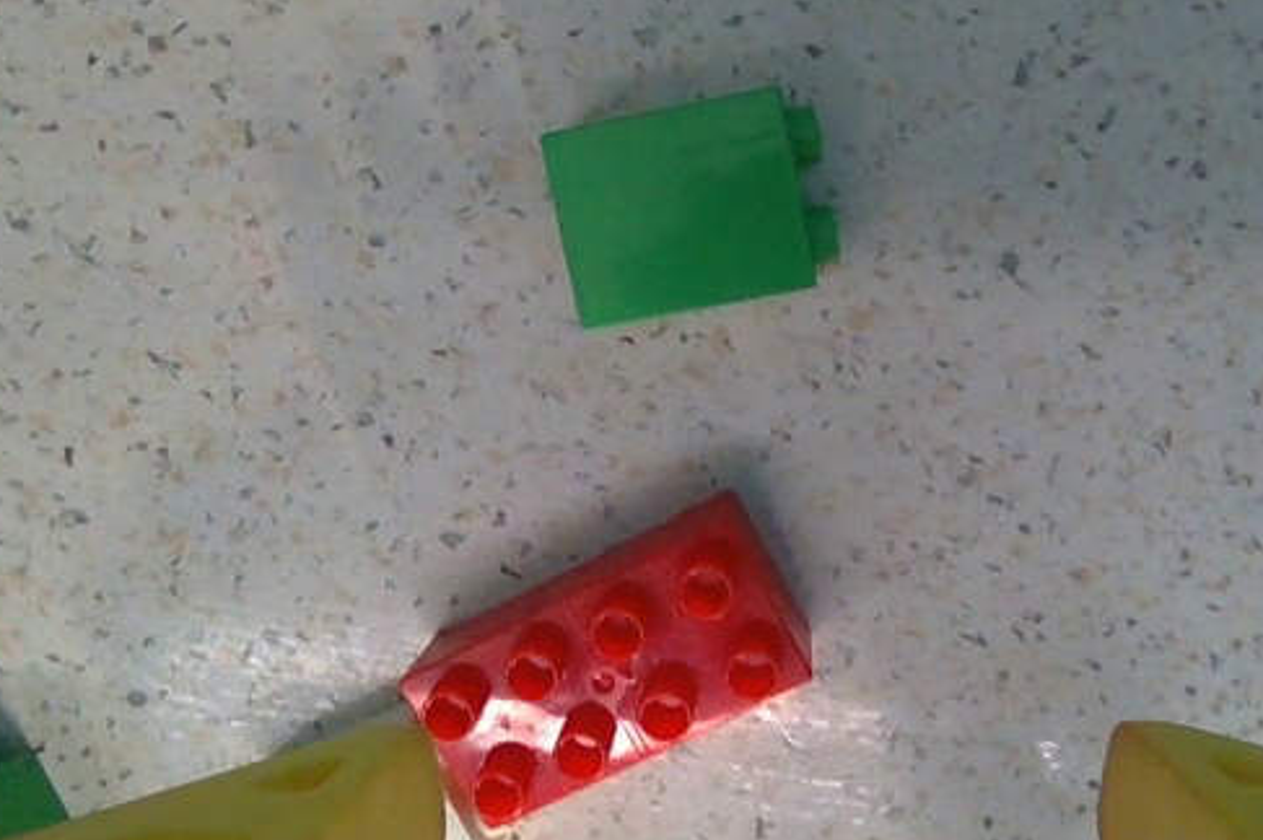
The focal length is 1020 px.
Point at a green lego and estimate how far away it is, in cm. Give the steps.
Location: (685, 213)
Edges: (560, 232), (802, 184)
Apparent size = √((802 - 560)² + (232 - 184)²) = 247 px
Actual size ≈ 3.8 cm
Distance from the camera = focal length · actual size / apparent size = 1020 · 3.8 / 247 = 15.7 cm
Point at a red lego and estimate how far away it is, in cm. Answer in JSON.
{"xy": [608, 680], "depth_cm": 16.8}
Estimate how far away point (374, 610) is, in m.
0.19
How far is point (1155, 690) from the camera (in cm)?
18.8
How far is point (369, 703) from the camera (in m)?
0.19
